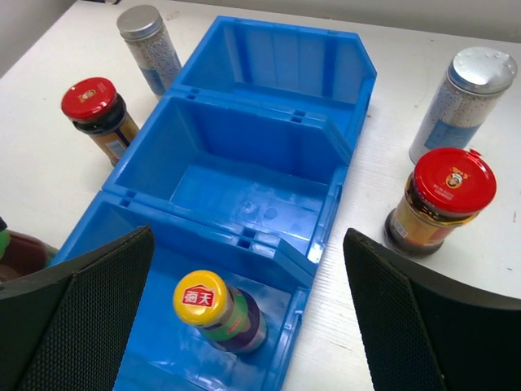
Query: Robot self-check: advance 0.15 m in gripper direction; still short of the blue bin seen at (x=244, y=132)? Return a boolean.
Result: true
Query: What lateral offset separates the blue bin from the gripper's fingertips in m?
Result: Just about 0.016 m left.
